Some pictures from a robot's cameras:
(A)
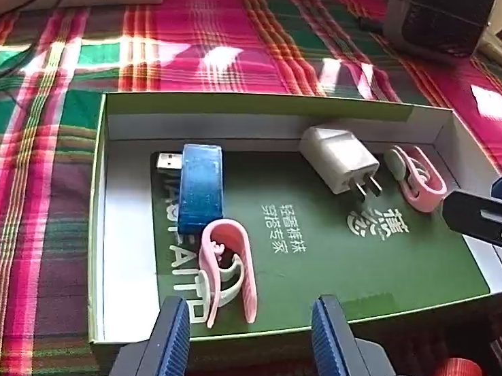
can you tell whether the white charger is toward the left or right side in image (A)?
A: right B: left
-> A
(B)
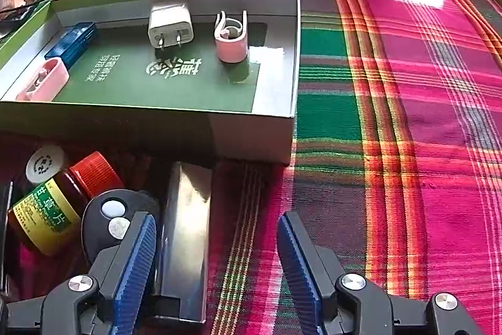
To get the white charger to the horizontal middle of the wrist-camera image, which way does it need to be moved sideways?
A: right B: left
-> A
